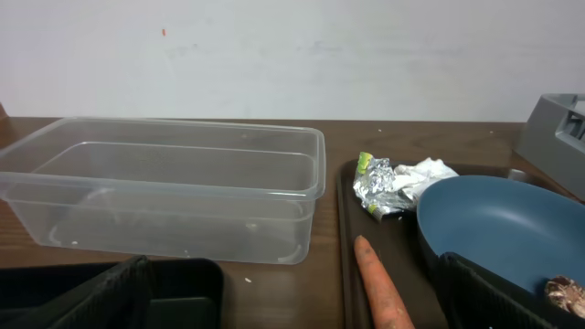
<question>Which side, right or left, should the arm veer to avoid clipping the dark blue bowl @ (494, 219)?
A. right
B. left</question>
<answer>B</answer>
<question>Which side should I shove the small orange carrot @ (390, 316) from, right or left, so it slides out of the frame across the closer side edge?
A. right
B. left</question>
<answer>B</answer>
